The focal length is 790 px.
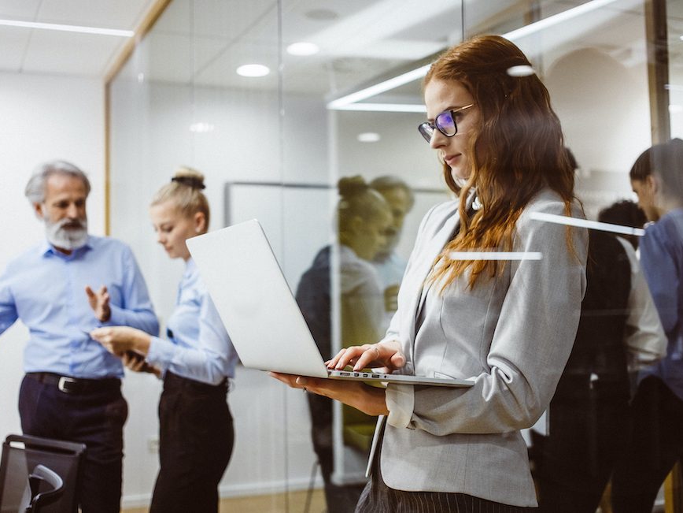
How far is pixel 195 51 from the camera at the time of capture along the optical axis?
10.7ft

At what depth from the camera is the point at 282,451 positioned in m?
2.71

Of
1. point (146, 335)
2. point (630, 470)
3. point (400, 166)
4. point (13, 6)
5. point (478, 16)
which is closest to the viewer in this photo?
point (630, 470)

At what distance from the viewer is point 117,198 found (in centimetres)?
373

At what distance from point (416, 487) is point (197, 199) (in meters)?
1.78

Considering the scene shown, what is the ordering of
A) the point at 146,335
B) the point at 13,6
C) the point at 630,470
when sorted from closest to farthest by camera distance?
the point at 630,470, the point at 146,335, the point at 13,6

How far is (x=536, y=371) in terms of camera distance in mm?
1100

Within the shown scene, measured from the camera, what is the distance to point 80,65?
3712 mm

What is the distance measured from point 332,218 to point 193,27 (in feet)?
4.27

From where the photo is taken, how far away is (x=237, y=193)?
2891 mm

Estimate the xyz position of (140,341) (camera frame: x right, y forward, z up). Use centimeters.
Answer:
(-66, 260, -28)

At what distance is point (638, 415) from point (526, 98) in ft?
1.91

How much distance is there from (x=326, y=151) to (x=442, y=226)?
1.23 m

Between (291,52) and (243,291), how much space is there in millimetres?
1486

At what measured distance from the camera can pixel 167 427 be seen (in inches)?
103

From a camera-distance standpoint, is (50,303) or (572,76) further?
(50,303)

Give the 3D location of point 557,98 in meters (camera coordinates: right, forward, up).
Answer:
(0.41, 1.49, 0.30)

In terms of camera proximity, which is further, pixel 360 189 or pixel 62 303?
pixel 62 303

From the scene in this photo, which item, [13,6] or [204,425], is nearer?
[204,425]

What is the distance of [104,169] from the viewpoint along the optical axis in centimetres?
368

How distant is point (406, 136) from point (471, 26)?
0.41 m

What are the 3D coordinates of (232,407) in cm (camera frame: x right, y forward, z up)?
(-41, 296, -56)

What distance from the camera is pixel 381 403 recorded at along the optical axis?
118 cm
